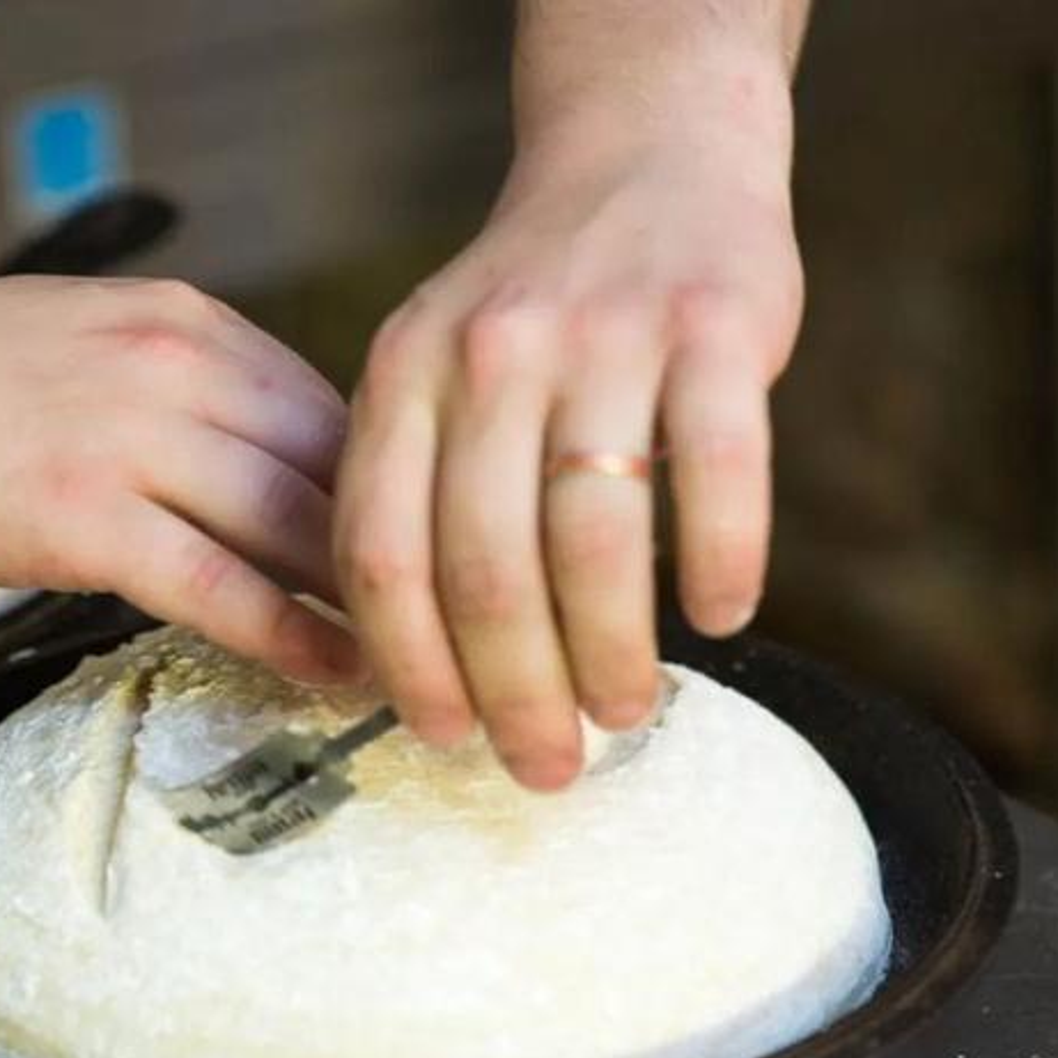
### Could you tell me how long the gold ring at (600, 464) is in the real world (meters)? Just the number.
0.022

### camera to the gold ring at (600, 464) distance pls
(Unit: meters) Just the number.
0.742

